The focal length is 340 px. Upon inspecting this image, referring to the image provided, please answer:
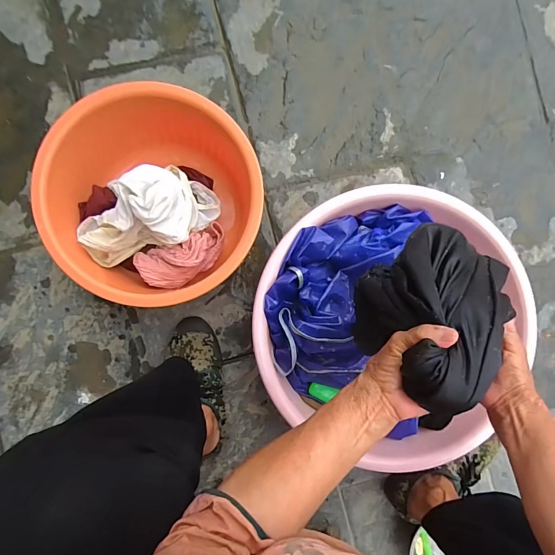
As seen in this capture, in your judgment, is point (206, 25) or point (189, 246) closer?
point (189, 246)

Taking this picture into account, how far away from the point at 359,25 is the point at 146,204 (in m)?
0.576

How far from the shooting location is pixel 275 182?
700 mm

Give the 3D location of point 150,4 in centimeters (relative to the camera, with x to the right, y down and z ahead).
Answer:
(-25.0, -53.2, 72.2)

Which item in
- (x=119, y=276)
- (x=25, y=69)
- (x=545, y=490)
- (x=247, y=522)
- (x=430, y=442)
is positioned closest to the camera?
(x=247, y=522)

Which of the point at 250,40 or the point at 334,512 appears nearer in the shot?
the point at 334,512

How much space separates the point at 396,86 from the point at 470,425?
2.176ft

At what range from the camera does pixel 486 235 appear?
0.550 m

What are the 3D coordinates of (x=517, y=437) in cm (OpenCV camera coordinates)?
(27.3, 18.4, 37.1)

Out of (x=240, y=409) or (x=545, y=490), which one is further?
(x=240, y=409)

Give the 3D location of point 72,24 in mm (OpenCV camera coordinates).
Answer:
(-397, -486, 711)

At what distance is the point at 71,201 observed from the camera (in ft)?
1.917

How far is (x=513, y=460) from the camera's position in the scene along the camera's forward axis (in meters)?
0.364

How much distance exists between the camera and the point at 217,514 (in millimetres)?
274

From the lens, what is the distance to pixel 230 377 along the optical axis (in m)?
0.653

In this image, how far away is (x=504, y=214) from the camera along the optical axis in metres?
0.720

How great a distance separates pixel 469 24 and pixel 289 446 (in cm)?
90.2

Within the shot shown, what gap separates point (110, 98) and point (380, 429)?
0.603 meters

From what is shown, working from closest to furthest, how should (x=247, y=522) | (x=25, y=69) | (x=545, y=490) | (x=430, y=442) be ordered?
(x=247, y=522), (x=545, y=490), (x=430, y=442), (x=25, y=69)

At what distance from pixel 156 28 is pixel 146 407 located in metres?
0.727

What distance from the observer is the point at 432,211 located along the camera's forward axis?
56.8 centimetres

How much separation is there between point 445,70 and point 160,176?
0.623 m

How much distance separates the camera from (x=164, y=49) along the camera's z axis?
0.718 metres
